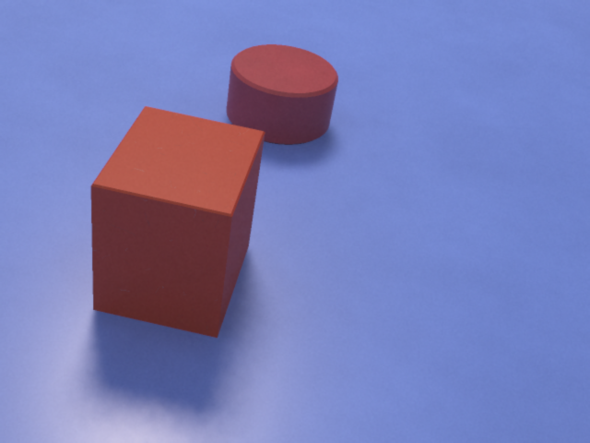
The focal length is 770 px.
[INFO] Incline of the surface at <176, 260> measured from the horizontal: 90 deg
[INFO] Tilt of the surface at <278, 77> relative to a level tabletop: 0 deg
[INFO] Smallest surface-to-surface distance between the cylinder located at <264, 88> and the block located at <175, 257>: 7.1 centimetres
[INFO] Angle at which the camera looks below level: 37 deg
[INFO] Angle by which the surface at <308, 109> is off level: 90 deg
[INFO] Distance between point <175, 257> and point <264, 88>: 12.0 centimetres
